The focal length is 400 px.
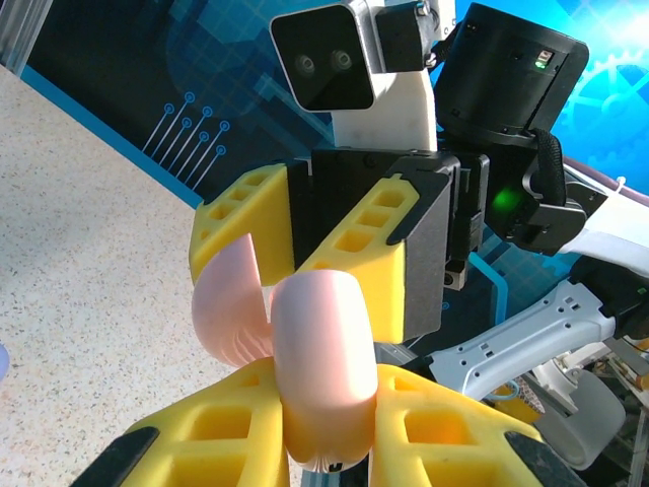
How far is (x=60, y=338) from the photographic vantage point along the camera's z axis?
0.357 meters

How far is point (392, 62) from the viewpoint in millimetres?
150

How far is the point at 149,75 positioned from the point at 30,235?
0.362 meters

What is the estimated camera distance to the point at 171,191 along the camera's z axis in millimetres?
680

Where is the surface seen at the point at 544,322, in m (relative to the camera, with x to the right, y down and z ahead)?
(0.240, 0.086, 0.428)

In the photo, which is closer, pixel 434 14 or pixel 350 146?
pixel 434 14

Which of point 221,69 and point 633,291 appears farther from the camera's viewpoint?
point 221,69

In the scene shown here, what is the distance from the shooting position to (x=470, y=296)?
770mm

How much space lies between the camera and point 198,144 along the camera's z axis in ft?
2.274

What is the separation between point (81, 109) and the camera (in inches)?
26.65

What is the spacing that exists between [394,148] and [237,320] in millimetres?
107

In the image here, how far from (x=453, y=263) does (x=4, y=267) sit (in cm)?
40.9

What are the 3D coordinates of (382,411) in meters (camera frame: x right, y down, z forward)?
(0.010, 0.030, 0.069)

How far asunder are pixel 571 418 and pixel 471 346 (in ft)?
4.804

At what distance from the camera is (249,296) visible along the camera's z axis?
11.1 centimetres

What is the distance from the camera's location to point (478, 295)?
768mm

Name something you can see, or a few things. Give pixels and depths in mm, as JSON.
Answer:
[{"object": "pale pink charging case", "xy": [319, 365], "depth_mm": 71}]

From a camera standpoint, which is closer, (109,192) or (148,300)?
(148,300)
